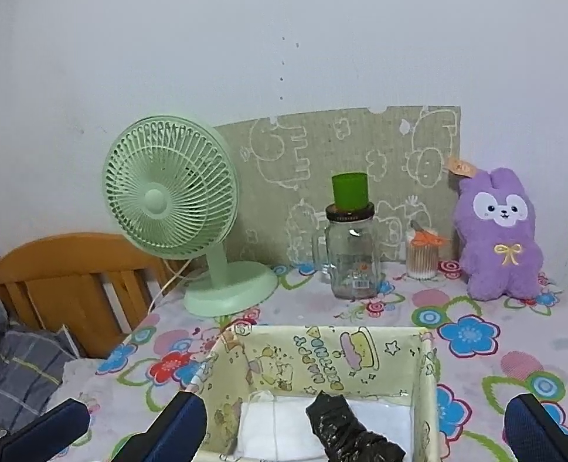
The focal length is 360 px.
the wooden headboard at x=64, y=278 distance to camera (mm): 892
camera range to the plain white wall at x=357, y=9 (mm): 527
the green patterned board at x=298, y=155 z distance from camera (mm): 647
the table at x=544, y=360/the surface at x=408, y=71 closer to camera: table at x=544, y=360
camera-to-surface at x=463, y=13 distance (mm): 476
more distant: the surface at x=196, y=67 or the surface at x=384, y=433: surface at x=196, y=67
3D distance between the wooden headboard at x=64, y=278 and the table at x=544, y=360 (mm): 1101
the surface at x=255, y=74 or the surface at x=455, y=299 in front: surface at x=455, y=299
